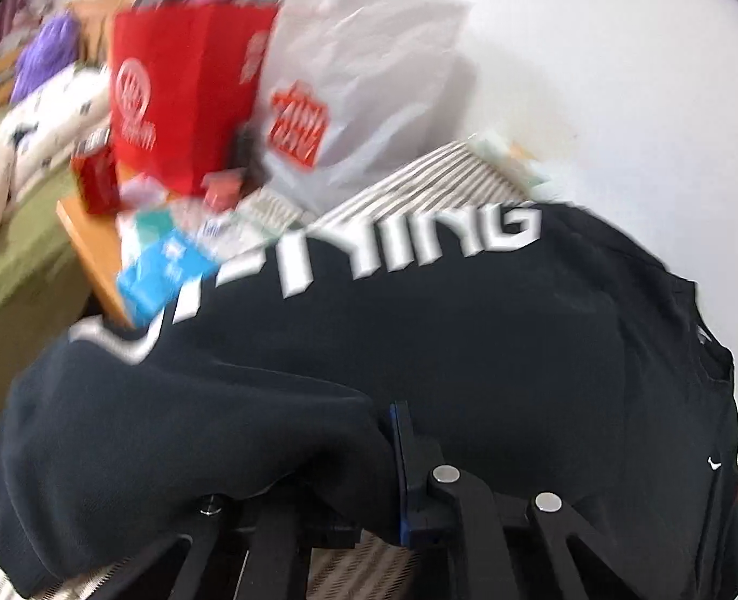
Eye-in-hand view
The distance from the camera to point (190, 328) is 13.8 cm.
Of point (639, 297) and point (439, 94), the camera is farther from point (439, 94).
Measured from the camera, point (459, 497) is 6.3 cm away.
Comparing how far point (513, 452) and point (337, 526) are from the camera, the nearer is point (337, 526).
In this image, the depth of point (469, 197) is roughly 30.0 cm.
